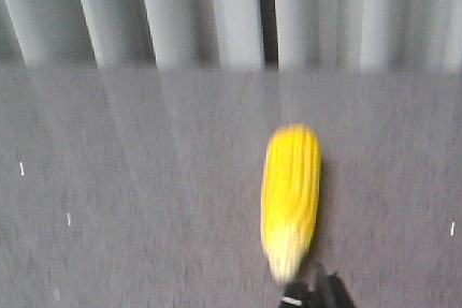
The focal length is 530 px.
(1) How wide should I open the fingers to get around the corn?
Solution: 46mm
